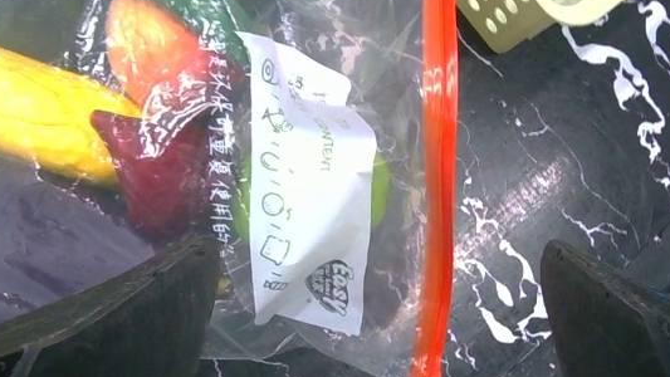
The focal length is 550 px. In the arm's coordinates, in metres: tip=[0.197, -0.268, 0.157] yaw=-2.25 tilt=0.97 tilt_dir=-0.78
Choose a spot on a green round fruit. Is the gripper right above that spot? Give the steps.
Green round fruit: at (382, 179)
Spot straight below the gripper: (354, 247)
Gap right in the image ≈ 0.008 m
Gap up in the image ≈ 0.025 m
Image right, in the arm's axes = (cos(yaw), sin(yaw)) = (cos(-2.25), sin(-2.25)) = (-0.628, -0.778)
Image up, in the arm's axes = (-sin(yaw), cos(yaw)) = (0.778, -0.628)
Move = gap right × image right + gap up × image up = 0.008 × (-0.628, -0.778) + 0.025 × (0.778, -0.628) = (0.014, -0.022) m
New position = tip + move = (0.197, -0.268) + (0.014, -0.022) = (0.211, -0.290) m
Distance to move = √(0.014² + (-0.022)²) = 0.026 m
Lined up (within 0.02 m)? 0.026 ≥ 0.02, so no
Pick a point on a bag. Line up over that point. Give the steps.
Bag: at (161, 53)
Spot straight below the gripper: (354, 247)
Gap right in the image ≈ -0.080 m
Gap up in the image ≈ 0.078 m
Image right, in the arm's axes = (cos(yaw), sin(yaw)) = (cos(-2.25), sin(-2.25)) = (-0.628, -0.778)
Image up, in the arm's axes = (-sin(yaw), cos(yaw)) = (0.778, -0.628)
Move = gap right × image right + gap up × image up = -0.080 × (-0.628, -0.778) + 0.078 × (0.778, -0.628) = (0.111, 0.013) m
New position = tip + move = (0.197, -0.268) + (0.111, 0.013) = (0.308, -0.255) m
Distance to move = √(0.111² + 0.013²) = 0.112 m
Lined up before moving (within 0.02 m)? 0.112 ≥ 0.02, so no
